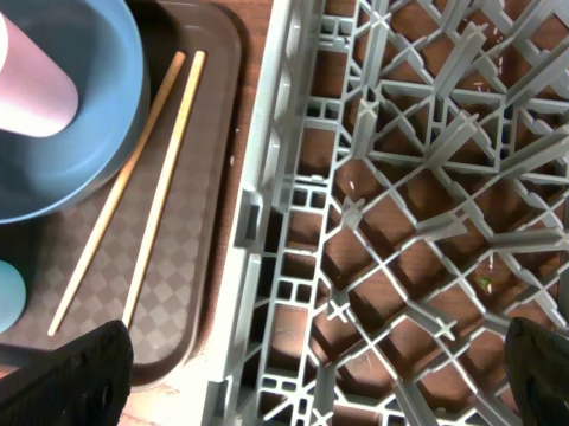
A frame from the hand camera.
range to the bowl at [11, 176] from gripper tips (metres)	0.324
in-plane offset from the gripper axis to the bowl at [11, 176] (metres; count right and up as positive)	[-0.240, -0.031]
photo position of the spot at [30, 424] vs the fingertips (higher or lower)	lower
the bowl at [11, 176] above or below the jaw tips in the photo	above
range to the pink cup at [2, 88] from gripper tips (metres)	0.256
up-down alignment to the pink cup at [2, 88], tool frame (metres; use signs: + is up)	0.043
